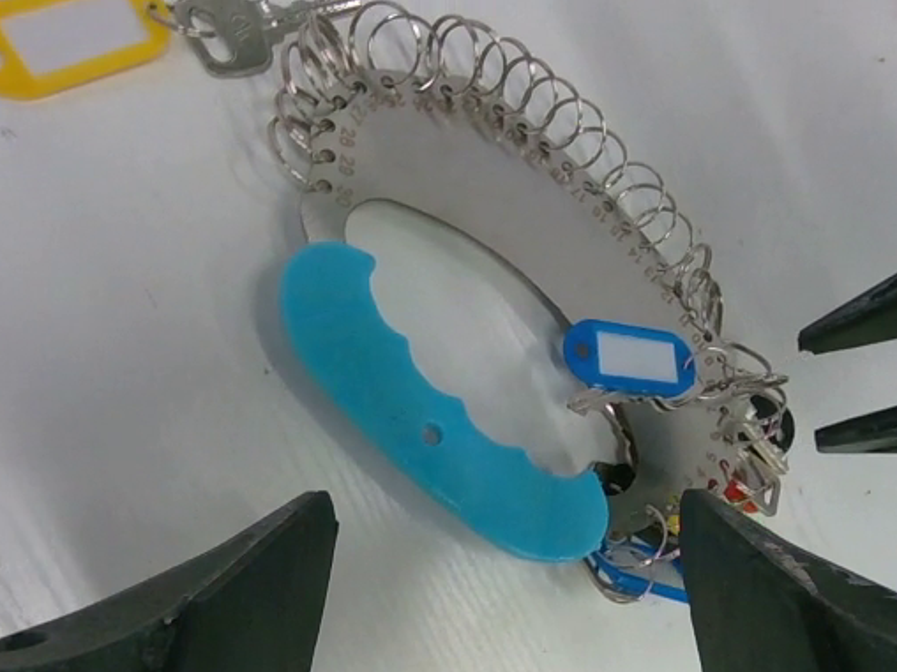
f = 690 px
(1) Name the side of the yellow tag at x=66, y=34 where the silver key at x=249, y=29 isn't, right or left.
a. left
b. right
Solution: a.
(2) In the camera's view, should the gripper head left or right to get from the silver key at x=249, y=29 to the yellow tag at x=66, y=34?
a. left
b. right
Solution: a.
